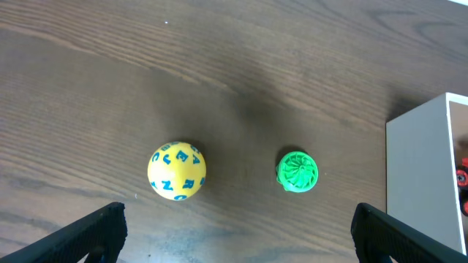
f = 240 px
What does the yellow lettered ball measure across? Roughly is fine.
Around 62 mm across.
